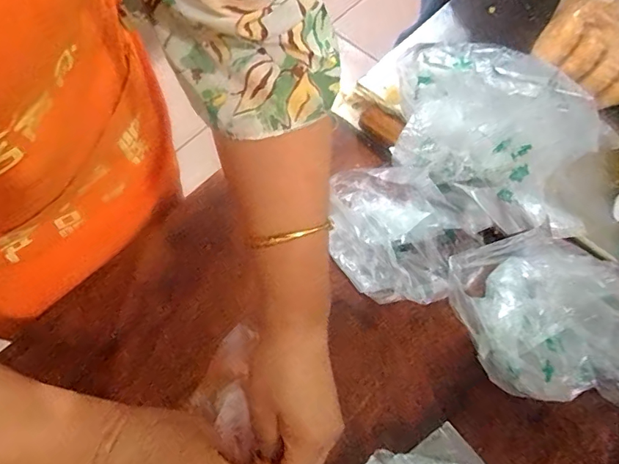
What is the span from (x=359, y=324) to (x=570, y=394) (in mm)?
207

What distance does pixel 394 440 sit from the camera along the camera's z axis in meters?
0.45

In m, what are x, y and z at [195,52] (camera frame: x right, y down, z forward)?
(-0.070, -0.110, 0.277)

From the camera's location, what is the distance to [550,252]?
0.47 m

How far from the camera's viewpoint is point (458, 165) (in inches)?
20.07

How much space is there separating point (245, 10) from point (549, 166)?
34.9 cm

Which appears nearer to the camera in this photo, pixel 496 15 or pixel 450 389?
pixel 450 389

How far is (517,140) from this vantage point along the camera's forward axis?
0.47 meters

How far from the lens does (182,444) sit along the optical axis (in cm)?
29.0

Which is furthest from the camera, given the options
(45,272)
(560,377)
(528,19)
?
(528,19)

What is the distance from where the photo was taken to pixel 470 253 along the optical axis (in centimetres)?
47.5

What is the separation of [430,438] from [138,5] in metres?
0.43

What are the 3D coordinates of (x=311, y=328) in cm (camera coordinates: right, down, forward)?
(0.1, 6.6, 30.7)

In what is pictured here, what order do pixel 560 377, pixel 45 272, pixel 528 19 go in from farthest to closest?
1. pixel 528 19
2. pixel 45 272
3. pixel 560 377

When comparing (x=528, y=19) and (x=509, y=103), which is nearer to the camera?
(x=509, y=103)

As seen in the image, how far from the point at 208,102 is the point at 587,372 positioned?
0.42 m

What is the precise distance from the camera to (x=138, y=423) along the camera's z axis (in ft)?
0.98

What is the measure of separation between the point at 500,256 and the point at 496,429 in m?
0.17

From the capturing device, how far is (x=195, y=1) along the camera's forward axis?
0.24 metres

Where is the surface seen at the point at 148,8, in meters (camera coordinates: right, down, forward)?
(-0.096, -0.133, 0.268)

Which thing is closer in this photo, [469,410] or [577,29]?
[469,410]

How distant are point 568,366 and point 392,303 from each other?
17.5 centimetres

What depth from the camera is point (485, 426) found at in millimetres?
449
